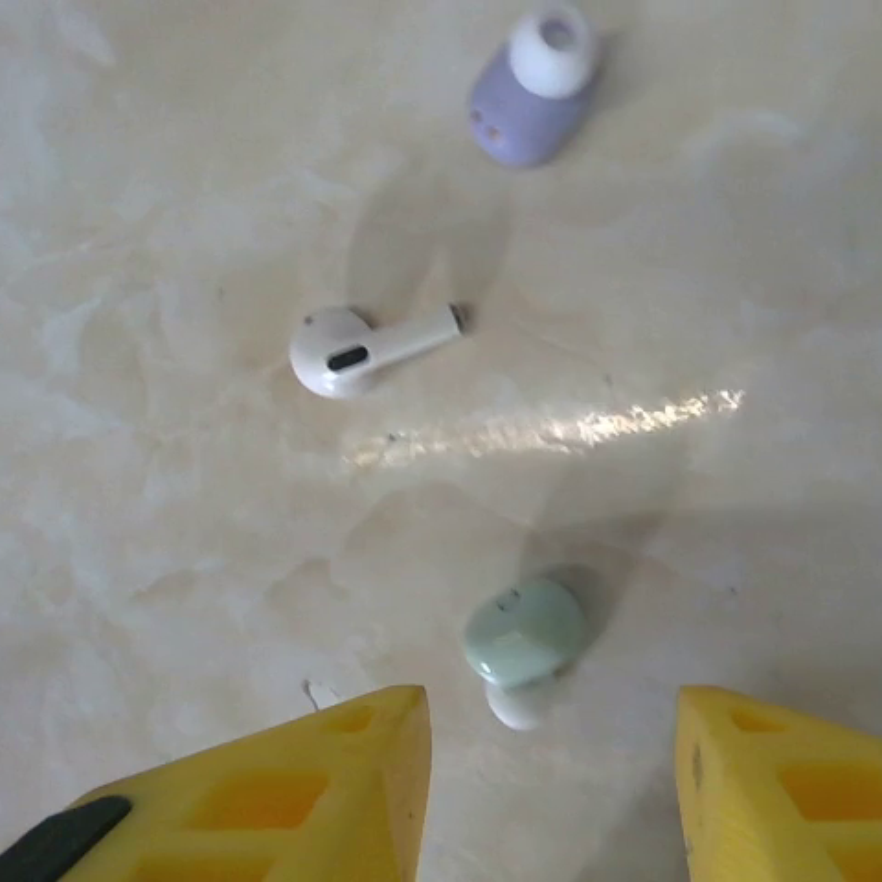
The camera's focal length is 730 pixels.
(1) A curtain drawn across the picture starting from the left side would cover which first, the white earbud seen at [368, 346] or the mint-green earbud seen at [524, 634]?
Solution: the white earbud
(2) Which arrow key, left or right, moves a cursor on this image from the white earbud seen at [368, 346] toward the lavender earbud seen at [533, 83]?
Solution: right
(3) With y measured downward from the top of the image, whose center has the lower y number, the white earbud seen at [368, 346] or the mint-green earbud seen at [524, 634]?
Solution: the white earbud
